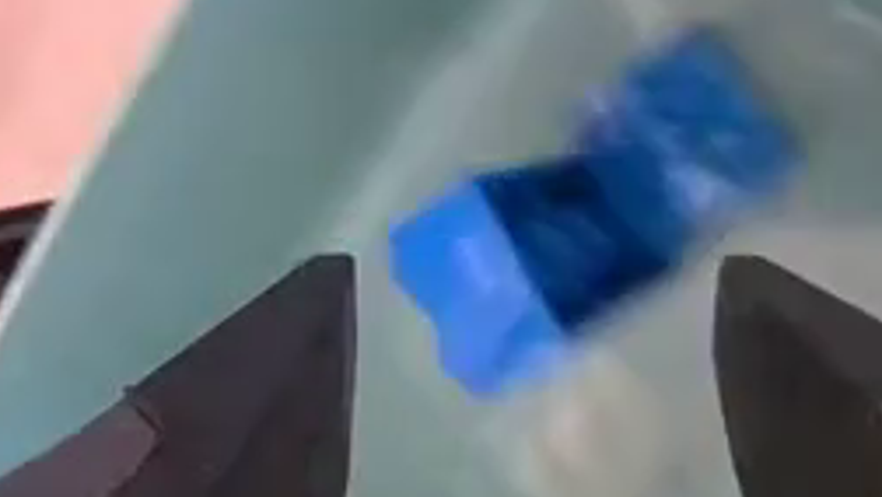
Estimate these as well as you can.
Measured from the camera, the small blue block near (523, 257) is 7.5in away.
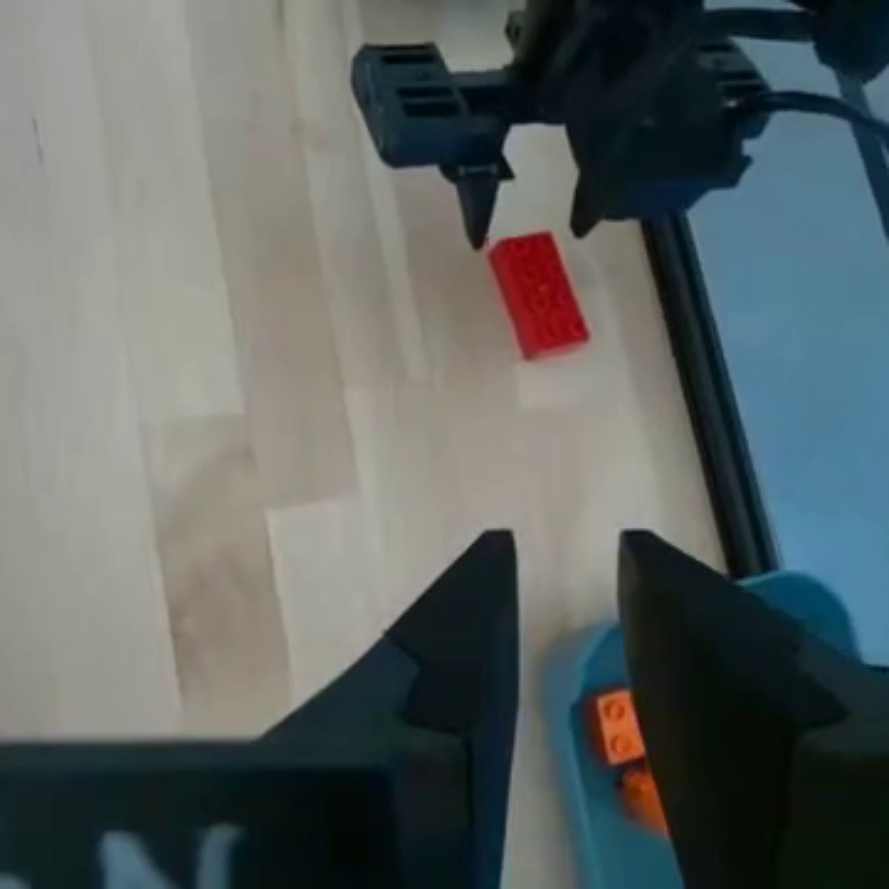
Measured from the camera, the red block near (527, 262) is 16.9in away.
